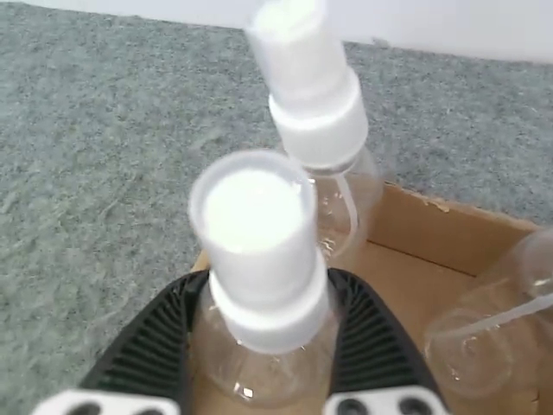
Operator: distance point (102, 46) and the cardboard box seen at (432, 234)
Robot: The vector from point (102, 46) to the cardboard box seen at (432, 234) has a length of 351 mm.
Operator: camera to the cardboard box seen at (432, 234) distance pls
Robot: The cardboard box seen at (432, 234) lies at roughly 233 mm from the camera.
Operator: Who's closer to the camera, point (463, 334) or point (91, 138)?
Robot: Weighing point (463, 334) against point (91, 138) for camera distance, the nearer is point (463, 334).
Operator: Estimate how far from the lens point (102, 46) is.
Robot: The camera is separated from point (102, 46) by 382 mm.
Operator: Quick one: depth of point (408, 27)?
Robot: The distance between the lens and point (408, 27) is 351 mm.
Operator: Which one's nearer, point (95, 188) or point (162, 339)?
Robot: For point (95, 188) versus point (162, 339), closer to the camera is point (162, 339).
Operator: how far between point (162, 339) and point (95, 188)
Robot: Measured in 3D, the distance from point (162, 339) to point (95, 188) is 225 mm.
